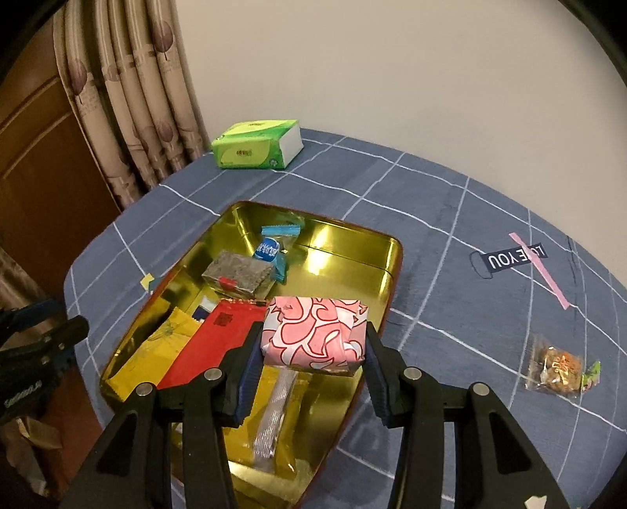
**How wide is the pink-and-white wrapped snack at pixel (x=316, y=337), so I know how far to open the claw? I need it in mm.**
Around 46 mm

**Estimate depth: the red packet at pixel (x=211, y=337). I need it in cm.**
Around 16.0 cm

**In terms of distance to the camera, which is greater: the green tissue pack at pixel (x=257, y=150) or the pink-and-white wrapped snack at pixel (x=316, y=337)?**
The green tissue pack

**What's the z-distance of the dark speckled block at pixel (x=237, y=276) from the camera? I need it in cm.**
Around 20.6 cm

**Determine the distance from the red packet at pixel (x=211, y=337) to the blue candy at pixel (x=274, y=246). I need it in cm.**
Around 10.3 cm

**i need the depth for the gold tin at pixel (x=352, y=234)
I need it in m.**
Around 0.212 m

